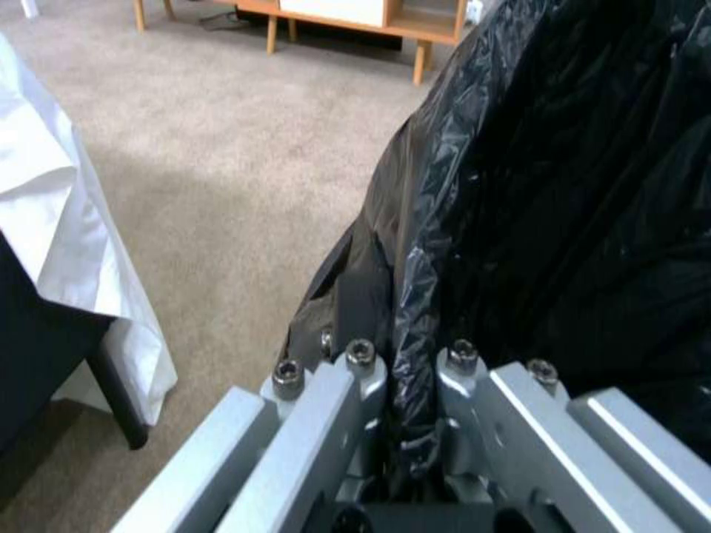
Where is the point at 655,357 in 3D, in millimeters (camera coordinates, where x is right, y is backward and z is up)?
(155, -186, -35)

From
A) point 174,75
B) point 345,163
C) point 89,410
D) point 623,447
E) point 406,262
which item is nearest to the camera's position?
point 623,447

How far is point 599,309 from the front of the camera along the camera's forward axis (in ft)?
0.631

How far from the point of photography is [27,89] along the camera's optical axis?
332 millimetres

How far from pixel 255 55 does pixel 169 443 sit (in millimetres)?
1423

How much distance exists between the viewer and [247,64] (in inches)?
61.55

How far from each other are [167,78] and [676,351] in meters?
1.651

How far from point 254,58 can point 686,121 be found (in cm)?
169.3

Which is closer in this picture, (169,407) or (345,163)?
(169,407)

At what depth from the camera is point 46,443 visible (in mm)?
550

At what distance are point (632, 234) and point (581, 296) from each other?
3.3 centimetres

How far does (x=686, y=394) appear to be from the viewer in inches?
7.06

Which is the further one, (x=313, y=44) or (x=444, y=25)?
(x=313, y=44)

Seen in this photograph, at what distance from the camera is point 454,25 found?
1456 mm

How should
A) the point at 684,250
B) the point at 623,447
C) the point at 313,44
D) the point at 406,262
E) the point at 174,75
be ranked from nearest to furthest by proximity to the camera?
the point at 623,447, the point at 406,262, the point at 684,250, the point at 174,75, the point at 313,44

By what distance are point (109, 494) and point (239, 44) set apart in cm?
160.6

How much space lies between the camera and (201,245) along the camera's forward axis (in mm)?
839

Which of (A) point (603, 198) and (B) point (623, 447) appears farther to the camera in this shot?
(A) point (603, 198)

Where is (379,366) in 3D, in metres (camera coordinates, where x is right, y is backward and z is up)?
(0.007, -0.104, -0.021)

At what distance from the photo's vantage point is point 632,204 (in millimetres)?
175

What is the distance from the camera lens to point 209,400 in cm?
60.5

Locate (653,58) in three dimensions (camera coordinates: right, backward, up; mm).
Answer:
(121, -146, 63)

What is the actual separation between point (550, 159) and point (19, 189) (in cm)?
40.3
